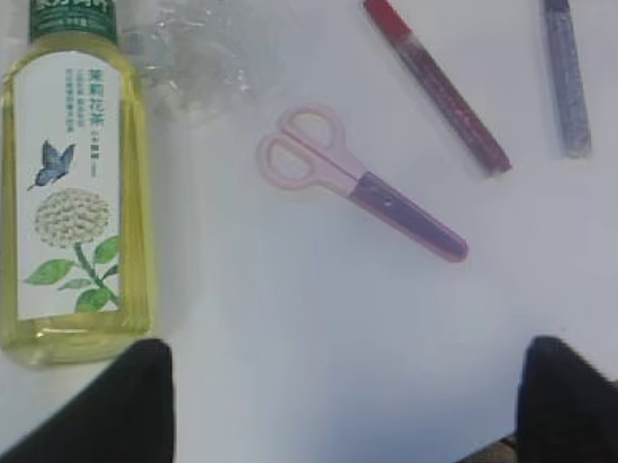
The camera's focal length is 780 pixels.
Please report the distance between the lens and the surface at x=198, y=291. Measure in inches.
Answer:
15.2
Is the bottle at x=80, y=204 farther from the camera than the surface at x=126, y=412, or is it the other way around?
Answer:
bottle at x=80, y=204
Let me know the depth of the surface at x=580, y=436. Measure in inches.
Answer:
3.7
